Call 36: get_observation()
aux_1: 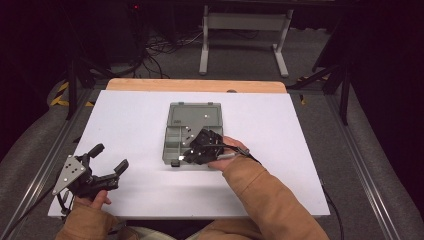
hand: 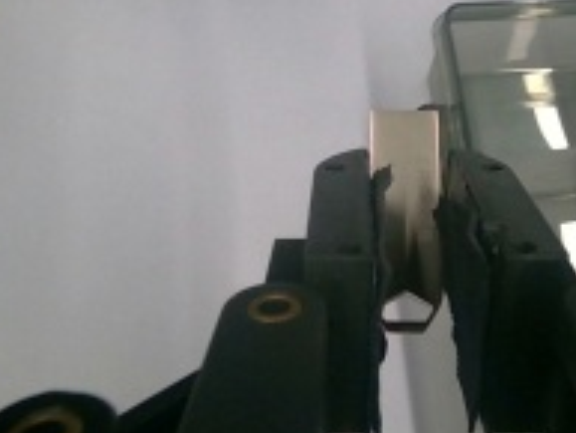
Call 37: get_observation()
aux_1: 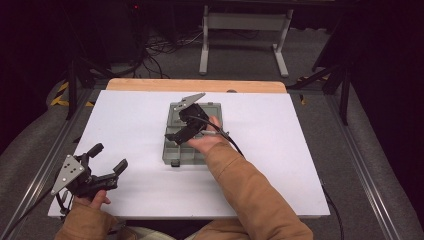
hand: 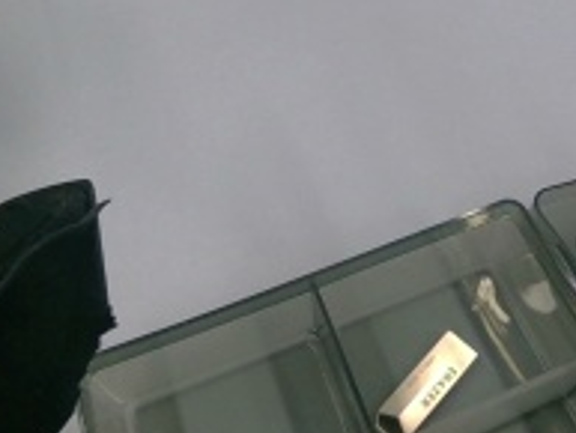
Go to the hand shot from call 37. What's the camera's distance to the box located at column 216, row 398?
0.205 m.
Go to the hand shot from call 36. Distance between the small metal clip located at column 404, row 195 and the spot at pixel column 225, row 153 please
0.126 m.
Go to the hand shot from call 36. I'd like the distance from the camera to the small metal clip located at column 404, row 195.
0.100 m.
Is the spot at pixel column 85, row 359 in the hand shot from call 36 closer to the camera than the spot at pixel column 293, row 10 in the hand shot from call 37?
Yes.
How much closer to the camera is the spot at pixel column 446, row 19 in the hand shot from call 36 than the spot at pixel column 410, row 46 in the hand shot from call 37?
0.089 m.
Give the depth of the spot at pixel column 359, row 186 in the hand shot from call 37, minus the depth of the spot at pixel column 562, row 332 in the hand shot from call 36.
0.170 m.
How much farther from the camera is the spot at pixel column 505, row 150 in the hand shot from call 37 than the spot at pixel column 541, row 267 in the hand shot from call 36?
0.168 m.
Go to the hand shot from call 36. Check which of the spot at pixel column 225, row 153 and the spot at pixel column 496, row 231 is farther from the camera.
The spot at pixel column 225, row 153.
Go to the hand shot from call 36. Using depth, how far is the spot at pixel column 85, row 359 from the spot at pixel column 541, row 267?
0.160 m.
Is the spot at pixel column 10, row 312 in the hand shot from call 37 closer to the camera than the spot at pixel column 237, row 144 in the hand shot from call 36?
Yes.
